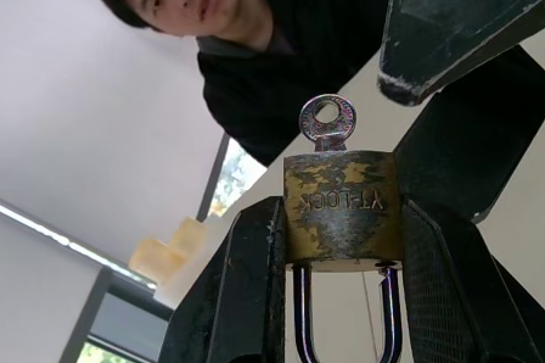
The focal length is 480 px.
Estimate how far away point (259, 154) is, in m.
0.934
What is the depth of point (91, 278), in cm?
90.1
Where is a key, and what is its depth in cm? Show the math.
Position in the image: (329, 122)
Edges: (299, 123), (355, 123)
Size in the image = 355 - 299 = 56 px
Actual size: about 1.3 cm
Depth = focal length * actual size / size in the image = 480 * 1.3 / 56 = 11.1 cm
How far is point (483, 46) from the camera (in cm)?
7.1
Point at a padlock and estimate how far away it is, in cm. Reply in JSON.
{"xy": [341, 208], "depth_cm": 9.4}
